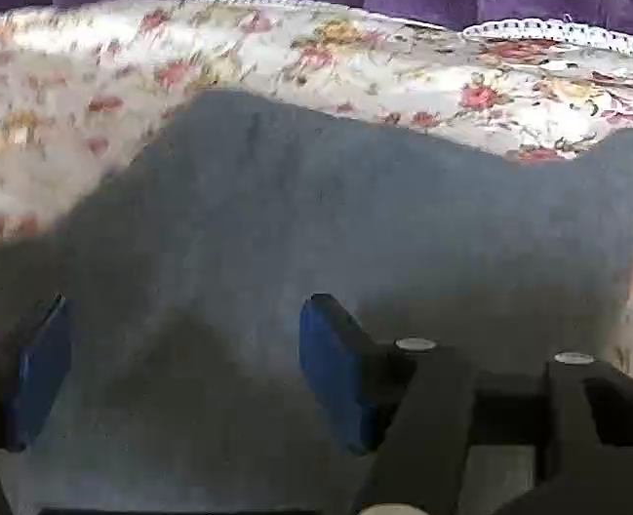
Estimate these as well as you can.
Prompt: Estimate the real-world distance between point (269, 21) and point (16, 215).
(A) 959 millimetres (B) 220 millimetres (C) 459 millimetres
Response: (B)

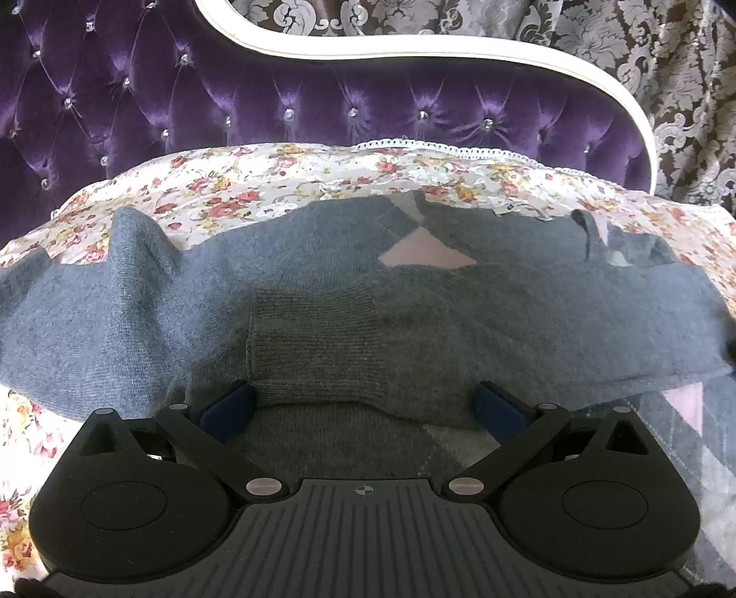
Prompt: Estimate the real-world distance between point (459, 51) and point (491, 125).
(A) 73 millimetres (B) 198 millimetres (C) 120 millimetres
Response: (C)

